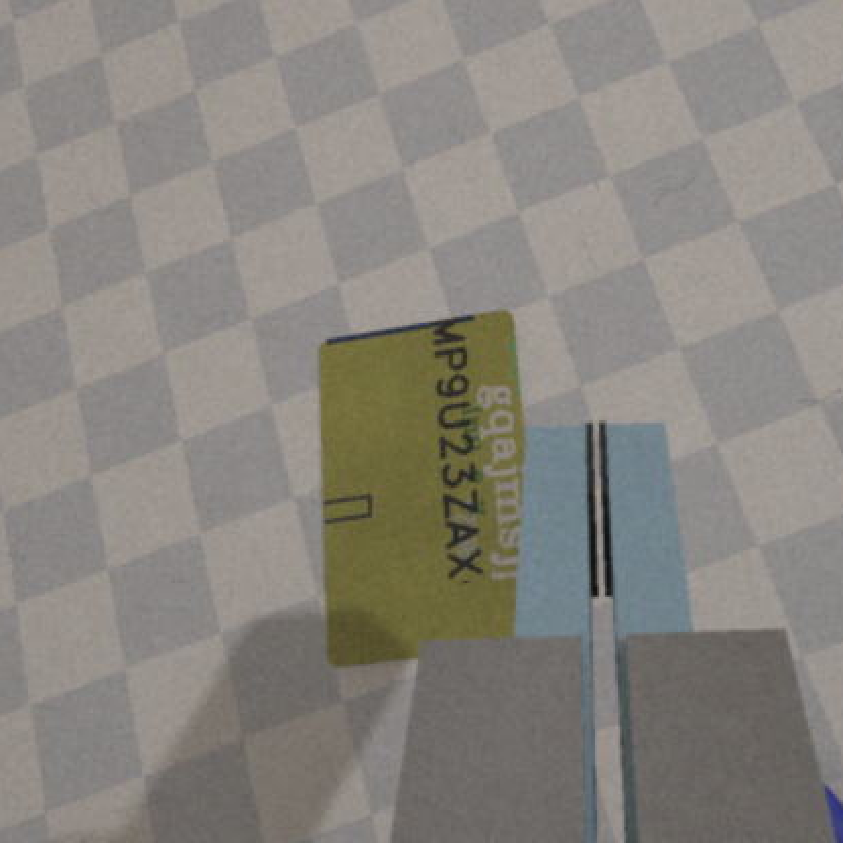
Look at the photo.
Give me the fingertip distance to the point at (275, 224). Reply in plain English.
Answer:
Distance is 0.163 m.
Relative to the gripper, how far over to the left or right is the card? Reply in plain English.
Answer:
Around 0.043 m left.
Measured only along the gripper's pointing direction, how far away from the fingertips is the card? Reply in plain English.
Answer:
Close to 0.071 m.
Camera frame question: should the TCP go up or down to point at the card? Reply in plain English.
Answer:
Shift down, then it points at the card.
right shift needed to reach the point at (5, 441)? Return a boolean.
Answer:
false
